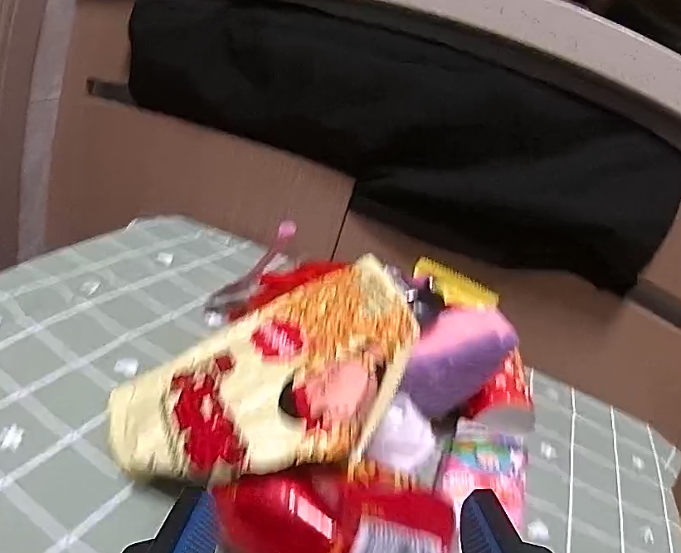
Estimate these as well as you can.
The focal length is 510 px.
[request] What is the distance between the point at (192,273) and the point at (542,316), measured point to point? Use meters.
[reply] 0.337 meters
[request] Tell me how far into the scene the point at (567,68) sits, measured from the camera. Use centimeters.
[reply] 41.1 centimeters
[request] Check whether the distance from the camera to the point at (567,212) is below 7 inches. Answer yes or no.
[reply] no
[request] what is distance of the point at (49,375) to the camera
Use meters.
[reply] 0.267 meters
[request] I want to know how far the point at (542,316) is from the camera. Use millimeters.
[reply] 477 millimeters
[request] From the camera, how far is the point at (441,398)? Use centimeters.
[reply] 29.2 centimeters
